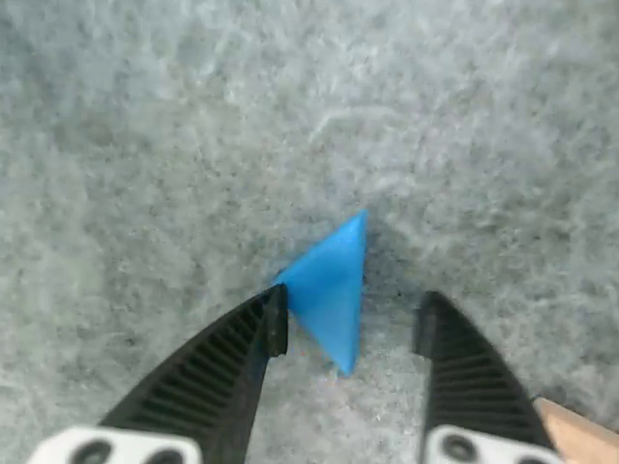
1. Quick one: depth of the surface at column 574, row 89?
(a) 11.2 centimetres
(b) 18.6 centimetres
a
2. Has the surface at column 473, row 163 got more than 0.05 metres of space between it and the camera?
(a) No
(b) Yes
b
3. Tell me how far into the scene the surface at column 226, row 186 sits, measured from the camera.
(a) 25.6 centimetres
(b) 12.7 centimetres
b
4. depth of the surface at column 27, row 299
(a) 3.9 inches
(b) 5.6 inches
b
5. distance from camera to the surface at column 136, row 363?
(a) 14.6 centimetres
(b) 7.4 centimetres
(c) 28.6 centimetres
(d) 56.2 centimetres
a
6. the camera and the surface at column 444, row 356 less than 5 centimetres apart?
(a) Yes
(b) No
b
